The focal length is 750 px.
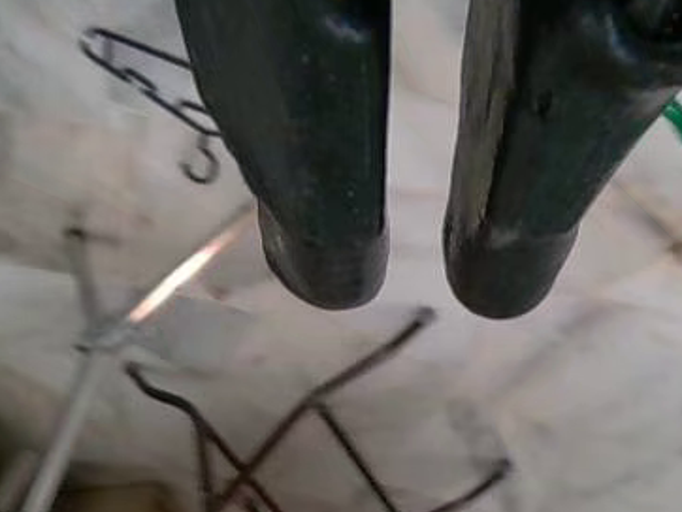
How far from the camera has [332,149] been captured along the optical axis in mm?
66

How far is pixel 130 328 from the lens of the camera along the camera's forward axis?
3.166 feet

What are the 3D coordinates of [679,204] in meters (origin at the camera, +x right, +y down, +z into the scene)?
(0.473, -0.072, 1.041)

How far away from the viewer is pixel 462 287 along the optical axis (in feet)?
0.337

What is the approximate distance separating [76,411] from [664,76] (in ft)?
3.062

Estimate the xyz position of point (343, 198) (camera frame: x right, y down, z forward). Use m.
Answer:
(0.000, -0.005, 0.074)

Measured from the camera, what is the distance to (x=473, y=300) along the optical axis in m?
0.103

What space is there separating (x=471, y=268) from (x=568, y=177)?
0.028 meters

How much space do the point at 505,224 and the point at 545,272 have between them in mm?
17

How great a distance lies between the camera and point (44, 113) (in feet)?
3.759

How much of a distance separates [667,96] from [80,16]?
1093 mm

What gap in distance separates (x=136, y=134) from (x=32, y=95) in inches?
6.17

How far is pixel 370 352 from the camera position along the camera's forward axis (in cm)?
131.4

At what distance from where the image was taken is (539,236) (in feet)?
0.261

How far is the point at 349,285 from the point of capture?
3.84 inches

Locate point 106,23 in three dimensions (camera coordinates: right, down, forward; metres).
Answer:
(-0.311, -0.306, 1.043)

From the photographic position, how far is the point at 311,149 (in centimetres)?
6.6

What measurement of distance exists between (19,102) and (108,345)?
0.427 metres
